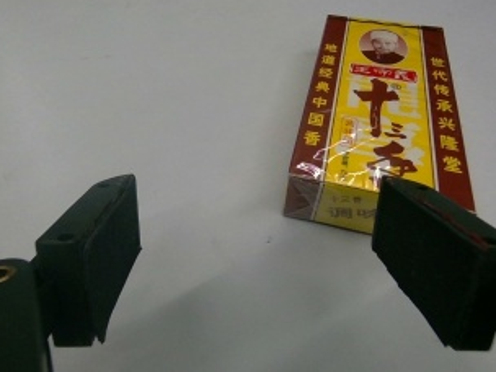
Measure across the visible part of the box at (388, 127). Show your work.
Physical size ≈ 5.7 cm
Opposite edges: (303, 118), (460, 136)
Size in pixels = √((460 - 303)² + (136 - 118)²) = 158 px
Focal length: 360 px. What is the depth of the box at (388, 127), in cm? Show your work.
Distance from the camera = focal length × physical size / size in pixels = 360 × 5.7 / 158 = 13.0 cm
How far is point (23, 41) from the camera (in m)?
0.227
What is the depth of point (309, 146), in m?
0.128
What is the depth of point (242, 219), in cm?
13.6
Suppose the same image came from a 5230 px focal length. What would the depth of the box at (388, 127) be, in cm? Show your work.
Distance from the camera = focal length × physical size / size in pixels = 5230 × 5.7 / 158 = 188.7 cm
